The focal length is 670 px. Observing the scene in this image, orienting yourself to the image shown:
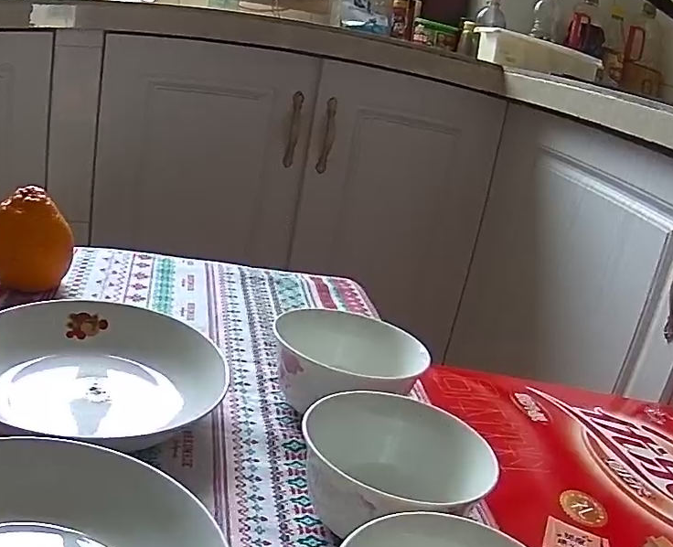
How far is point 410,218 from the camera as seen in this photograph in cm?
134.0

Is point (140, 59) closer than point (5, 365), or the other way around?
point (5, 365)

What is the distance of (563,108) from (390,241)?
456 mm

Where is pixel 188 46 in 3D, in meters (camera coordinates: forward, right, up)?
(1.131, -0.236, 0.405)

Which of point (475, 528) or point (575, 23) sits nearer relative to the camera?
point (475, 528)

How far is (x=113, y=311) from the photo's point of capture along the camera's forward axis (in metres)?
0.486

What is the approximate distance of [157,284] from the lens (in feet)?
2.079

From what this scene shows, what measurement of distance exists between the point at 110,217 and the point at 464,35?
902 mm

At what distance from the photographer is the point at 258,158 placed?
48.57 inches

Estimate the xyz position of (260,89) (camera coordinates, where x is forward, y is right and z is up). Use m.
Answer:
(1.188, -0.123, 0.332)

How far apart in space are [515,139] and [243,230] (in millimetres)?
546

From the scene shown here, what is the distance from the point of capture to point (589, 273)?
100.8 cm

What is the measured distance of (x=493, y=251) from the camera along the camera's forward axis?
1318 millimetres

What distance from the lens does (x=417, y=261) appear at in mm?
1373

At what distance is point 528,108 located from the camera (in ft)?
3.998

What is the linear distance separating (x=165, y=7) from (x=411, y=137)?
502 millimetres

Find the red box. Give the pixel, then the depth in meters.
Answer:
(633, 465), 0.524 meters

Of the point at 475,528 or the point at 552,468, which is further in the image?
the point at 552,468
